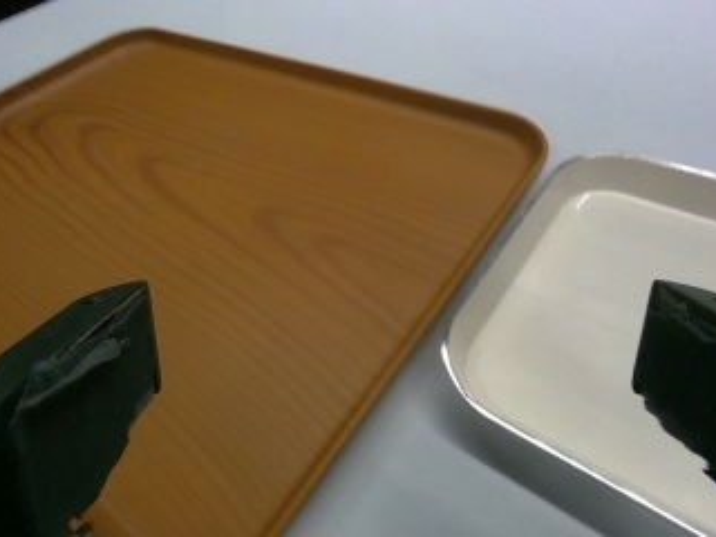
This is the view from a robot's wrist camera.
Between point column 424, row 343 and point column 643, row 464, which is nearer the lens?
Point column 643, row 464.
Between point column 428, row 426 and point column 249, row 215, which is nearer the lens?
Point column 428, row 426.
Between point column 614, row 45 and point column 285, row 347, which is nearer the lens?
Point column 285, row 347.
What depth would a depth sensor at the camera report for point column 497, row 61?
~33.2 centimeters.
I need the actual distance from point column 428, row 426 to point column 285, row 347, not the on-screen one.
~6.5 centimeters.
